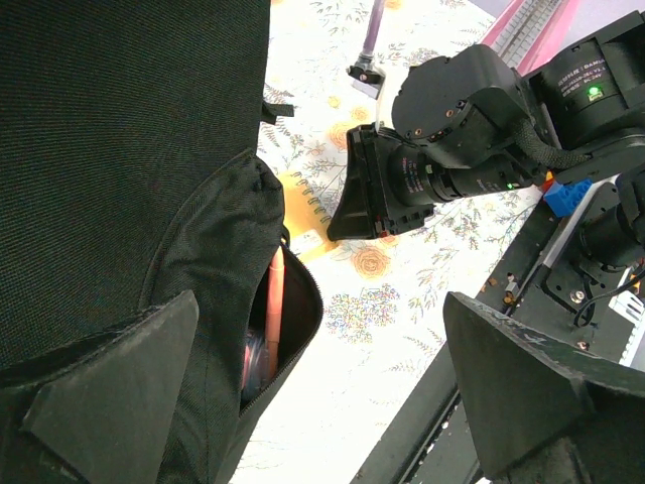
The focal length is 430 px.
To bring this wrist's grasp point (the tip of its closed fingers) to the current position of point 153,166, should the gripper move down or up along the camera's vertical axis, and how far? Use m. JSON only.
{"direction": "up", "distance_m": 0.055}

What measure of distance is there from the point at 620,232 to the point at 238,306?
0.427 metres

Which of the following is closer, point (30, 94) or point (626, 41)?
point (30, 94)

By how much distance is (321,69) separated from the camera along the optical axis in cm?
58.4

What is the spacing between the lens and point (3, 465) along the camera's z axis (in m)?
0.062

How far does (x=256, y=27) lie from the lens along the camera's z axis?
21.4 cm

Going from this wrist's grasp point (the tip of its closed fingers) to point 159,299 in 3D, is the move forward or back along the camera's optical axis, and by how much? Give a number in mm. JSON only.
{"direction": "forward", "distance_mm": 82}

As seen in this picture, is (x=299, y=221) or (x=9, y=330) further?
(x=299, y=221)

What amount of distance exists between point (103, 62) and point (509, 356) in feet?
0.493

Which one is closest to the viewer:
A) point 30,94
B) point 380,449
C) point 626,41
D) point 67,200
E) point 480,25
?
point 30,94

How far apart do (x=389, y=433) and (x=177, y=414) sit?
23.7 cm

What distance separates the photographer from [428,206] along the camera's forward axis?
1.376ft

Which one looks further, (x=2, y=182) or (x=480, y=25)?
(x=480, y=25)

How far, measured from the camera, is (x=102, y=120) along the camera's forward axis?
15.4 cm

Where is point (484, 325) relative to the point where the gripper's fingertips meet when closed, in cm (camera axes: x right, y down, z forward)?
(4.4, 0.1, -3.8)

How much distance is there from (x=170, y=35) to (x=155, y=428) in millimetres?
140

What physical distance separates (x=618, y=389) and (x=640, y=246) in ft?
1.567

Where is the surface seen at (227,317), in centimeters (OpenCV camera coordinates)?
(-5.2, 4.1, 23.4)

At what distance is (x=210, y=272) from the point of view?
0.235m

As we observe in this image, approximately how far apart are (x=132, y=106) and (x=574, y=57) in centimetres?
26.5

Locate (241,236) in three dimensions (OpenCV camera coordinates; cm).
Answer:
(-5.0, -0.3, 26.6)

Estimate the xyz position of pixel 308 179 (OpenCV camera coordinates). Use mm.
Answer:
(-16, -71, 501)

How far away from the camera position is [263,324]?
33.6cm

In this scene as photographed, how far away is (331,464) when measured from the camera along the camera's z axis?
37.4 centimetres

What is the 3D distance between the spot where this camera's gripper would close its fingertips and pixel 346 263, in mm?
314

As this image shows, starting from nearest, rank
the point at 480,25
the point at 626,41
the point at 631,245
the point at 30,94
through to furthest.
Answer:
the point at 30,94, the point at 626,41, the point at 631,245, the point at 480,25

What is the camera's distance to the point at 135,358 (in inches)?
4.05
